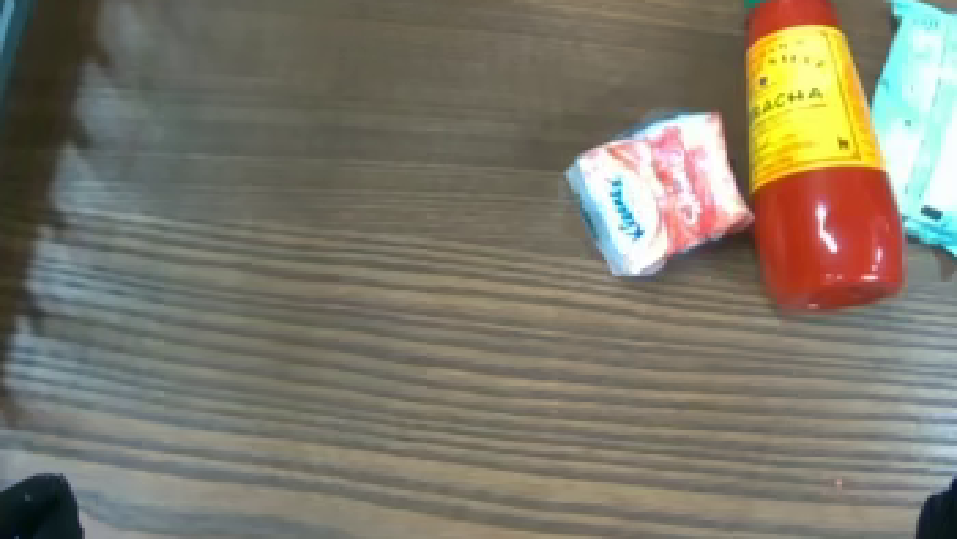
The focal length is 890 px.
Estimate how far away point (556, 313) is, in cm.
38.7
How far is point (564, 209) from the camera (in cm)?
39.9
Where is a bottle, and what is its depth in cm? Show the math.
Position in the image: (821, 187)
Opposite edges: (750, 124), (868, 116)
Size in the image = √((868 - 750)² + (124 - 116)²) = 118 px
True size ≈ 4.9 cm
Distance = focal length · true size / size in the image = 890 · 4.9 / 118 = 37.0 cm
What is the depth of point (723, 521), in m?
0.378
